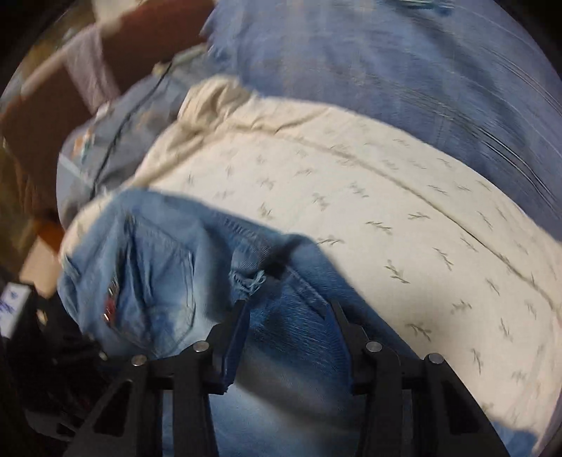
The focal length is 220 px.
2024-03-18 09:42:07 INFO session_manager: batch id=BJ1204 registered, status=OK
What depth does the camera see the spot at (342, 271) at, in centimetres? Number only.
17.7
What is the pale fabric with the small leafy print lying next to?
It is lying next to blue denim, with some on either side of it.
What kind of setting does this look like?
It looks like a heap of clothes and fabric piled up indoors.
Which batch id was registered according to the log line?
The registered batch id is BJ1204.
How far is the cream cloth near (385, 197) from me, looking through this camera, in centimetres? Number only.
21.4
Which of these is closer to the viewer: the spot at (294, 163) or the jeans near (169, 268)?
jeans near (169, 268)
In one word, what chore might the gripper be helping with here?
Laundry
